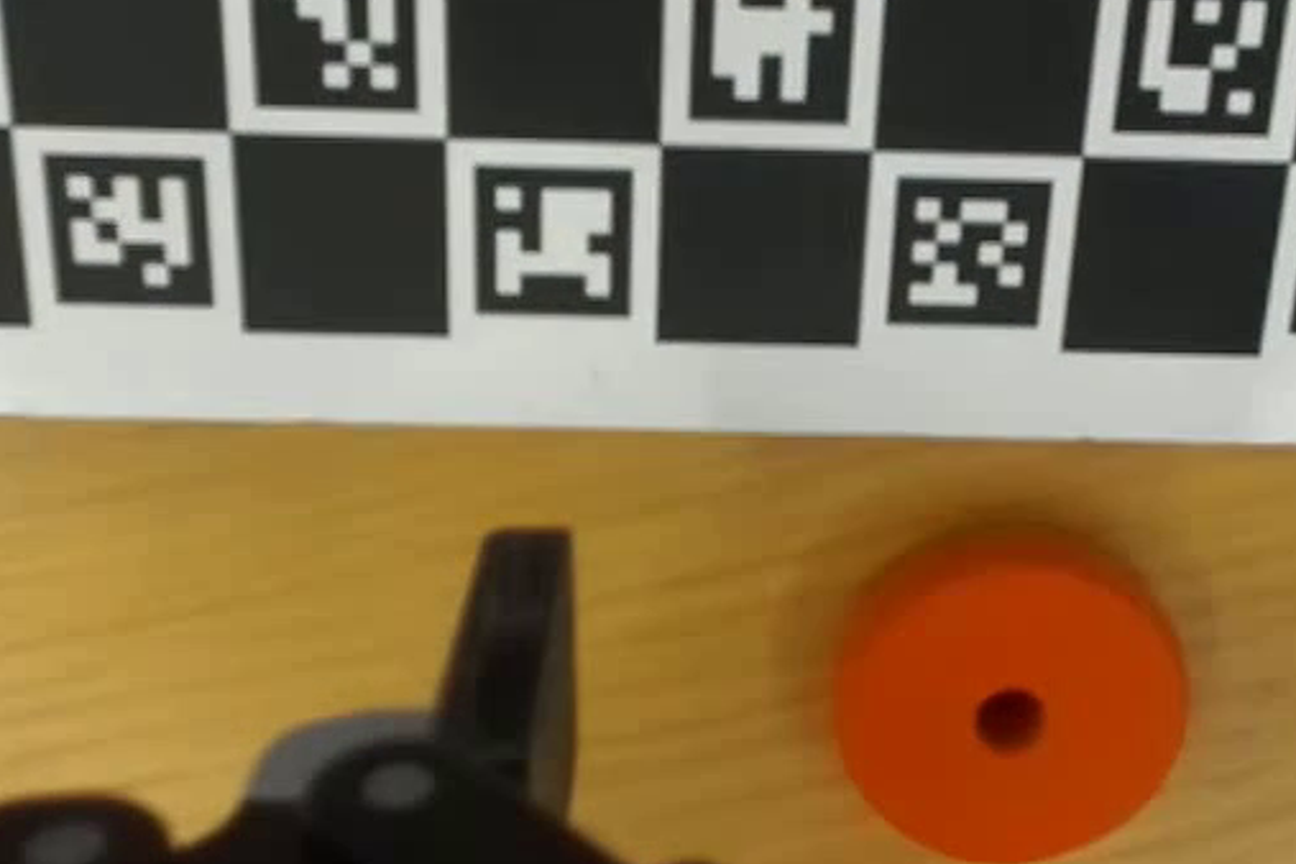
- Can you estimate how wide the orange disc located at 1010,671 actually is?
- 1.4 inches
